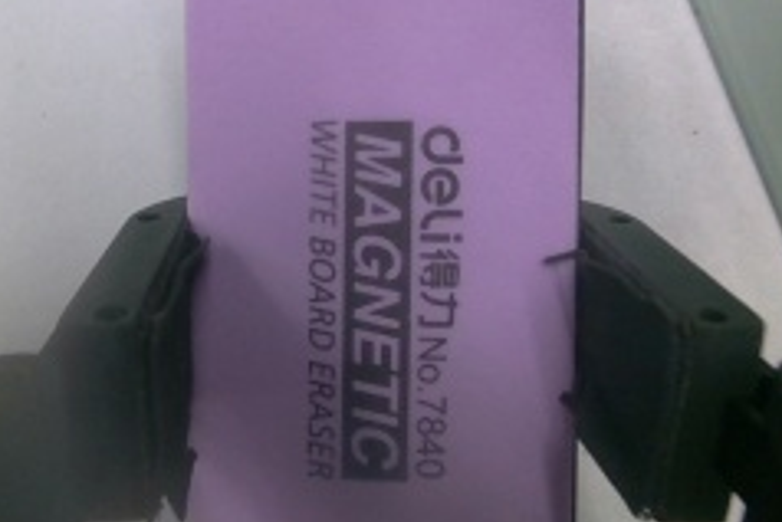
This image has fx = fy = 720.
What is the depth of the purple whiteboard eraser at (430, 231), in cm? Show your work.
Physical size ≈ 4.4 cm
Opposite edges: (198, 231), (576, 231)
Apparent size = 576 - 198 = 378 px
Depth = focal length * physical size / apparent size = 720 * 4.4 / 378 = 8.4 cm
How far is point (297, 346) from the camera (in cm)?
8.5
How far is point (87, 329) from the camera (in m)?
0.068
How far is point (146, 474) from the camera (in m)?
0.071
